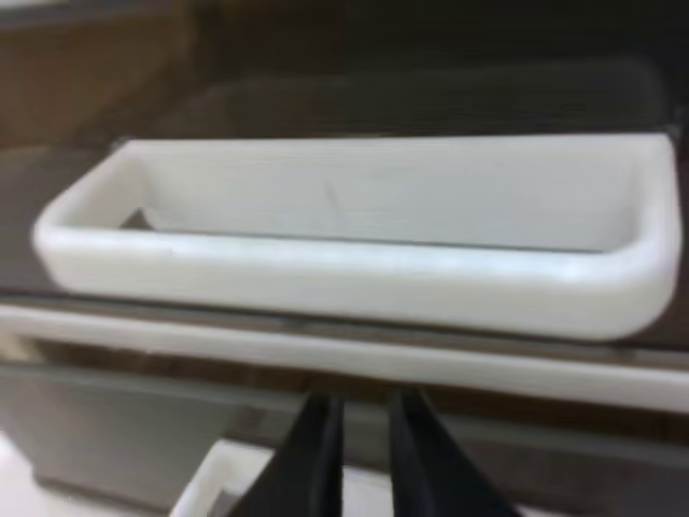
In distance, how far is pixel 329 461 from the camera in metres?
0.096

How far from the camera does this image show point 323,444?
9.6cm

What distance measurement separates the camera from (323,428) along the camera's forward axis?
10.1 centimetres

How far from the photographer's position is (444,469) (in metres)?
0.089

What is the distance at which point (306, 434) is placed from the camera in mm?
99

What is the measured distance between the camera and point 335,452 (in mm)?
102

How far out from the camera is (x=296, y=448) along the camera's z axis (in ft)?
0.311

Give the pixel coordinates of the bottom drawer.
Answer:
(120,432)
